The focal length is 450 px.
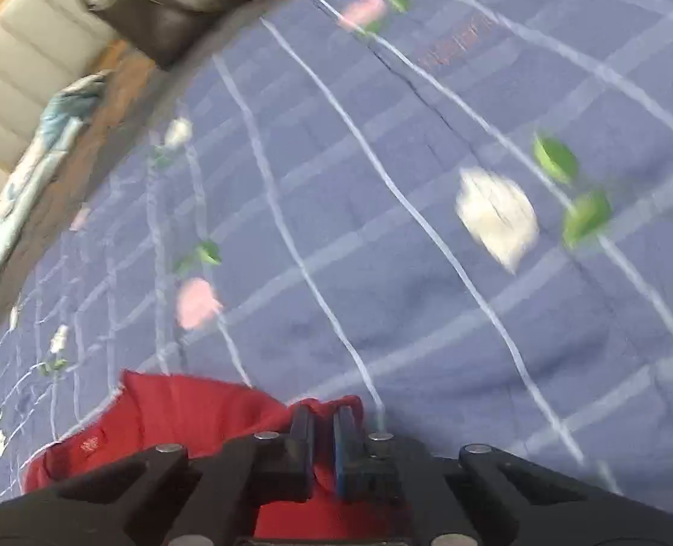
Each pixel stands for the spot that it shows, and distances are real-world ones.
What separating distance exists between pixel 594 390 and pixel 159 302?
30.3 centimetres

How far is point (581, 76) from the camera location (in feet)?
0.650

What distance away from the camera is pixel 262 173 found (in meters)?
0.317

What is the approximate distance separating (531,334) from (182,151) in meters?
0.367

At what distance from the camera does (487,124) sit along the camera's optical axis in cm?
22.5

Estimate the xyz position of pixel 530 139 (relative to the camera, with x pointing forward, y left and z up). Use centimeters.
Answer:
(20.6, -9.8, 6.9)

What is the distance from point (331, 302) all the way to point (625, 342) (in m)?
0.148

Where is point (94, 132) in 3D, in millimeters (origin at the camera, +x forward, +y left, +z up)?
(852, 526, 319)

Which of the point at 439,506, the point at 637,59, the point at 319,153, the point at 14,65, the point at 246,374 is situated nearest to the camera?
the point at 439,506

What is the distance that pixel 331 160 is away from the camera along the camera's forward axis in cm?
28.0

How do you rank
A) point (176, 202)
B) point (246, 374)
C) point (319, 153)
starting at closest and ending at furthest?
point (246, 374), point (319, 153), point (176, 202)

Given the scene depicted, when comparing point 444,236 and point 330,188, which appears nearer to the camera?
point 444,236

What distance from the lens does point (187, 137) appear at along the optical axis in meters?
0.425

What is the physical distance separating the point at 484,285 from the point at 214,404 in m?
0.161

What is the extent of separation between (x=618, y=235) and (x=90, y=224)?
0.540 meters

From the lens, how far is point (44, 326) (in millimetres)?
480

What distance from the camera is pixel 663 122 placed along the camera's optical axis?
0.164 meters

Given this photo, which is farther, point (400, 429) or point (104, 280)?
point (104, 280)

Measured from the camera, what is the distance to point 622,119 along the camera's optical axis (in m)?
0.177

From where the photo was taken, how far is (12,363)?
20.71 inches

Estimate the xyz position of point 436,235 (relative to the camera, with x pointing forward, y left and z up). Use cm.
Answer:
(21.8, -4.9, 1.9)

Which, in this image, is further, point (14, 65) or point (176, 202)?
point (14, 65)

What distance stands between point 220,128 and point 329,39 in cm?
12.7
